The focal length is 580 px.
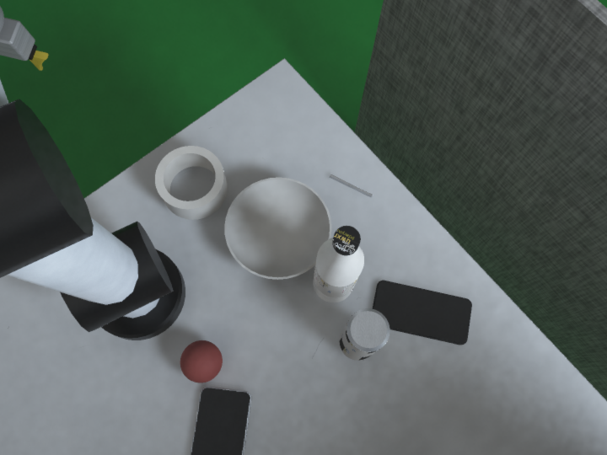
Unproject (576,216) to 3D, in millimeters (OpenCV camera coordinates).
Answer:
(485, -20, 1018)

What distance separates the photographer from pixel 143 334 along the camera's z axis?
796 mm

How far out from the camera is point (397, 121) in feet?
4.41

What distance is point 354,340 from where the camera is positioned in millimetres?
697

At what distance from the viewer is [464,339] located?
0.82 metres

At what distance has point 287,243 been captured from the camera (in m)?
0.87

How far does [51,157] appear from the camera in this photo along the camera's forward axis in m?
0.39

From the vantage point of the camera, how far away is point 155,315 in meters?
0.80

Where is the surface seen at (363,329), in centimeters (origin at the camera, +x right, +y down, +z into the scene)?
(7.3, 12.5, 70.1)

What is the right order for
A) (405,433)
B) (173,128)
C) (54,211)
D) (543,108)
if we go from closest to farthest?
(54,211)
(405,433)
(543,108)
(173,128)

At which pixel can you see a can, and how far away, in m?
[364,334], 0.700 m

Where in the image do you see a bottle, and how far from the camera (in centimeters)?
(338, 264), 68.4 centimeters

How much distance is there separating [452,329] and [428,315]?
0.04 meters

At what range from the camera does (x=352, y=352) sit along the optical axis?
75.0 centimetres

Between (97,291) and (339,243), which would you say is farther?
(339,243)

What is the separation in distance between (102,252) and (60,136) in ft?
3.92

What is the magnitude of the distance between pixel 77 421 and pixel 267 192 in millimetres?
413

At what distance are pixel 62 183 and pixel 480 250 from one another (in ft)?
3.93

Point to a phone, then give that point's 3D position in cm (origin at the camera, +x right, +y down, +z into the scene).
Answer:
(424, 312), at (17.6, 12.3, 83.6)

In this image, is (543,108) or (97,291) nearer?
(97,291)
